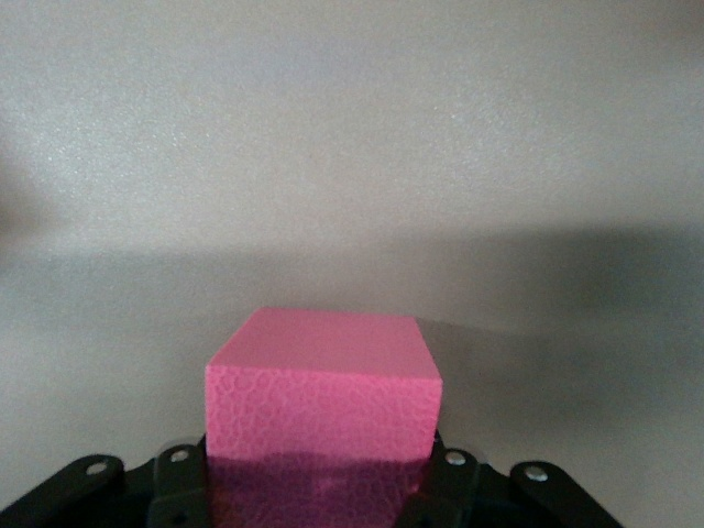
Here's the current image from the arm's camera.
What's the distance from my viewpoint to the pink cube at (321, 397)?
Around 10.9 cm.
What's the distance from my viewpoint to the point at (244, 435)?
Around 11.1 cm.
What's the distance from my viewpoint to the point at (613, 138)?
Around 15.2 cm.
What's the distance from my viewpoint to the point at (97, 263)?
Around 16.0 cm.
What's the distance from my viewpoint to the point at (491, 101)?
Around 15.0 cm.
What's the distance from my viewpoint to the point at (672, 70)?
Around 14.9 cm.
